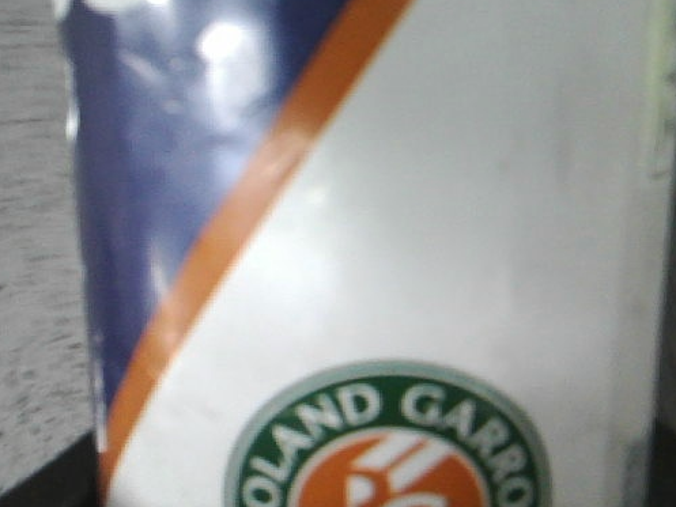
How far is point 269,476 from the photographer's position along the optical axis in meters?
0.068

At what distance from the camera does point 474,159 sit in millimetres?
64

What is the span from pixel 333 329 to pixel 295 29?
0.029m

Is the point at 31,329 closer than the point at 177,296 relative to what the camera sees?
No

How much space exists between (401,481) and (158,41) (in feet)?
0.161

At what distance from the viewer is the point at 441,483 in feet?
0.222

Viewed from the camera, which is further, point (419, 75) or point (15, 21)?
point (15, 21)

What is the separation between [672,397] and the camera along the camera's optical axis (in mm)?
176

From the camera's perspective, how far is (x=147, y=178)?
0.218 feet

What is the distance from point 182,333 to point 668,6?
0.058 m

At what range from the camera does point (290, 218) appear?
0.065 m

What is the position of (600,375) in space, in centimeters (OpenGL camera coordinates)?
(2.7, -1.3, -7.0)

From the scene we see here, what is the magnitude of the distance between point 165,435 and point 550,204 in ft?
0.149

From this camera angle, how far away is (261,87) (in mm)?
63

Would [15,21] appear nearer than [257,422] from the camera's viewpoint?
No

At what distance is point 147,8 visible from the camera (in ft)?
0.208

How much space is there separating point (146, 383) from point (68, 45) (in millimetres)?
36

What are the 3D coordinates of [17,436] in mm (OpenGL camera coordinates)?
(-100, -57, -214)

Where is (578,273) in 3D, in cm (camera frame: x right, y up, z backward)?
(2.4, -0.2, -6.8)

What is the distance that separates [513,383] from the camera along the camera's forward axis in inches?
2.64
